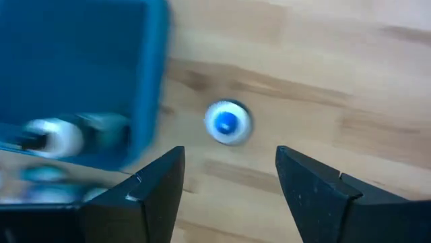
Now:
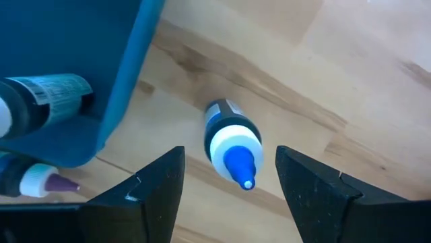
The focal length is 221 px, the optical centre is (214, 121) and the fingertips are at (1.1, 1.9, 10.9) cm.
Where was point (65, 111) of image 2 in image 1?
[110, 138]
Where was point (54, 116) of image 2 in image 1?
[102, 141]
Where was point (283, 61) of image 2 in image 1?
[272, 60]
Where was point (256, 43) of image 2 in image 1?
[245, 53]
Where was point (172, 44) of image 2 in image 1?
[180, 73]
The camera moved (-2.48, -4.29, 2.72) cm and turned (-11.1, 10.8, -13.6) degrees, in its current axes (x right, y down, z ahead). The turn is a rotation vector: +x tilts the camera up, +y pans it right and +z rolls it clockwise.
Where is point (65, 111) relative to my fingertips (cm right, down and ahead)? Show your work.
Match in image 1: (110, 138)
Lens distortion: small
With the camera's turn undone = (110, 138) rotated by (11.1, -10.8, 13.6) degrees = (56, 61)
Disparity in y = 61 - 111 = -50 px
Pixels from centre = 61 - 121 = -60 px
Depth = (focal length * move down - pixels from centre * move ahead) / disparity = (221 * (-4.29) - (-60) * 2.72) / (-50) = (-948.09 - (-163.2)) / (-50) = -784.89 / (-50) = 15.7 cm
Right of the camera = (x - centre x) * depth / focal length = (65 - 214) * 15.7 / 221 = -10.6 cm
Down from the camera = (y - centre y) * depth / focal length = (111 - 121) * 15.7 / 221 = -0.7 cm
From the fingertips = (right, down, depth) - fingertips = (-10.6, -0.7, 15.7) - (1.1, 1.9, 10.9) = (-11.7, -2.6, 4.8) cm
Between the fingers? no
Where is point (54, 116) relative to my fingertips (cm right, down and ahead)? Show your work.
Match in image 1: (102, 141)
Lens distortion: small
With the camera's turn undone = (102, 141) rotated by (11.1, -10.8, 13.6) degrees = (45, 62)
Disparity in y = 62 - 116 = -54 px
Pixels from centre = 62 - 121 = -59 px
Depth = (focal length * move down - pixels from centre * move ahead) / disparity = (221 * (-4.29) - (-59) * 2.72) / (-54) = (-948.09 - (-160.48)) / (-54) = -787.61 / (-54) = 14.6 cm
Right of the camera = (x - centre x) * depth / focal length = (54 - 214) * 14.6 / 221 = -10.6 cm
Down from the camera = (y - centre y) * depth / focal length = (116 - 121) * 14.6 / 221 = -0.3 cm
From the fingertips = (right, down, depth) - fingertips = (-10.6, -0.3, 14.6) - (1.1, 1.9, 10.9) = (-11.7, -2.2, 3.7) cm
Between the fingers? no
